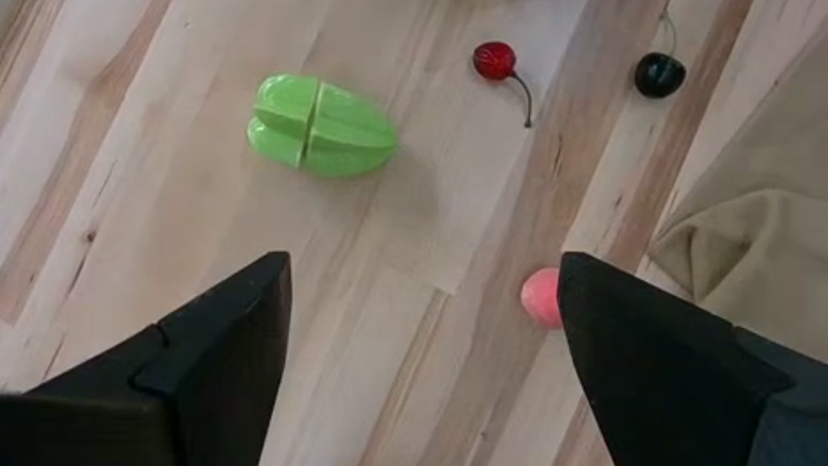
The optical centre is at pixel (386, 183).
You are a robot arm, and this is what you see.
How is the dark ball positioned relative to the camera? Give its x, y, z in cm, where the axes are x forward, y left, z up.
(31.2, -14.9, 5.7)

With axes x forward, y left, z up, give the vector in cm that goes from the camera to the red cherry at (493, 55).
(31.7, -6.0, 7.0)

